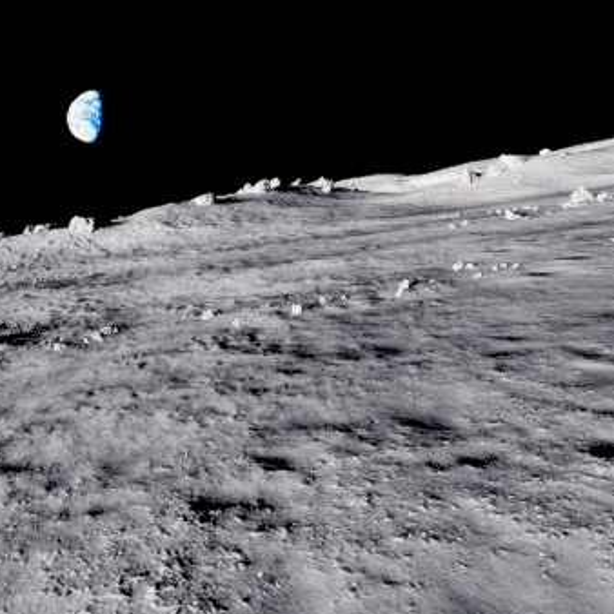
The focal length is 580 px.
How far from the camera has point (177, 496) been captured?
22.0ft

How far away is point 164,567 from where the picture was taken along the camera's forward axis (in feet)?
17.5

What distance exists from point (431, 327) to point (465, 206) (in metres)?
67.5

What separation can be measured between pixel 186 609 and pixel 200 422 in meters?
4.52

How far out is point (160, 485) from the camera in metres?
7.07

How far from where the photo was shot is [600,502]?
534 centimetres

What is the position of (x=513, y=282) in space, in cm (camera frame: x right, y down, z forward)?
(584, -79, 1698)

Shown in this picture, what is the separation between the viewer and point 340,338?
13438mm

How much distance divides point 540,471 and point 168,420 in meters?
5.72

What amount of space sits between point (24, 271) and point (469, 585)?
66.8m

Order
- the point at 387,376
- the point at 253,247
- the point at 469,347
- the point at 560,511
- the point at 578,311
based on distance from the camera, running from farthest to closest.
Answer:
the point at 253,247
the point at 578,311
the point at 469,347
the point at 387,376
the point at 560,511

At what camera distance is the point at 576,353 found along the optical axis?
9553 millimetres

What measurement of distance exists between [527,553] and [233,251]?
159 feet

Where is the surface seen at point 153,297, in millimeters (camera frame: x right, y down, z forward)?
(-8053, -618, 30040)

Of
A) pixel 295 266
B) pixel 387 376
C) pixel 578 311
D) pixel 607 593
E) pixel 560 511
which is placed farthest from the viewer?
pixel 295 266

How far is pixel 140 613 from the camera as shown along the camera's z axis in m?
4.77

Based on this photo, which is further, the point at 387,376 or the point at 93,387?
the point at 93,387

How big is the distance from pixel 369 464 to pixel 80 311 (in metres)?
25.3

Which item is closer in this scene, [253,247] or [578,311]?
[578,311]

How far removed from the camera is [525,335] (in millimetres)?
11140

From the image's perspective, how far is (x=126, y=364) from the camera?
1487cm

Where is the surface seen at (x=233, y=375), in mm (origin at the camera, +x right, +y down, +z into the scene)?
(-1497, 1300, 11772)

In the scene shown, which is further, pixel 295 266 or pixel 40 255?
pixel 40 255
